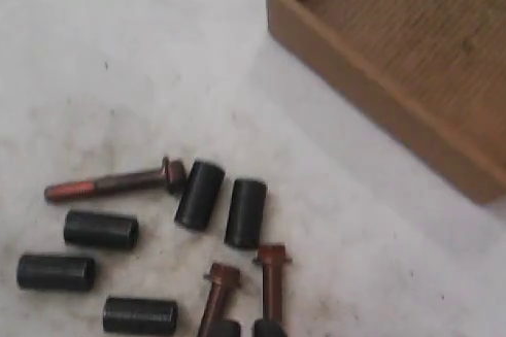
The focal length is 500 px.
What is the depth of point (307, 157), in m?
0.274
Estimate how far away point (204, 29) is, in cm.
29.0
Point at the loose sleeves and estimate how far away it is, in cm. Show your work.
Location: (100, 229)
Opposite edges: (64, 226), (139, 234)
Span in pixels = sqrt((139 - 64)**2 + (234 - 226)**2) = 75 px
Real span ~ 3.6 cm
Depth = focal length * real span / span in pixels = 500 * 3.6 / 75 = 24.0 cm
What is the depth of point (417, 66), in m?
0.282
